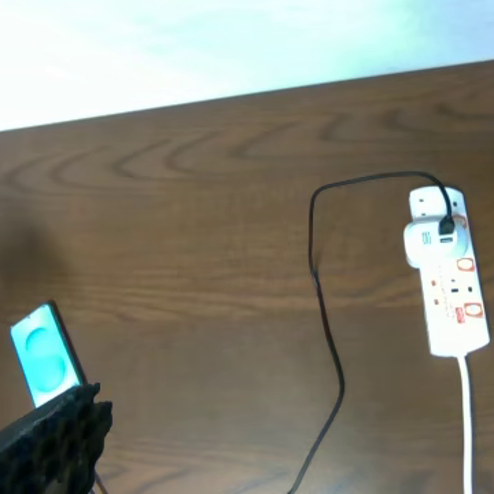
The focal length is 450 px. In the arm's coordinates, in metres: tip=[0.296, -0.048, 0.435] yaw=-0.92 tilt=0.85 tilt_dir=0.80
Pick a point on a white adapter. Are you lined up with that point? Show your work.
White adapter: pixel (441, 255)
Going straight down, the gripper lands at: (373, 430)
Error right in the picture ≈ 0.087 m
Error up in the picture ≈ 0.182 m
Picture right, in the arm's axes = (cos(yaw), sin(yaw)) = (cos(-0.92), sin(-0.92)) = (0.606, -0.796)
Picture up, in the arm's axes = (-sin(yaw), cos(yaw)) = (0.796, 0.606)
Move = error right × picture right + error up × picture up = 0.087 × (0.606, -0.796) + 0.182 × (0.796, 0.606) = (0.198, 0.041) m
Goal = tip + move = (0.296, -0.048) + (0.198, 0.041) = (0.494, -0.007) m
Distance to move = √(0.198² + 0.041²) = 0.202 m
Lined up (within 0.02 m)? 0.202 ≥ 0.02, so no
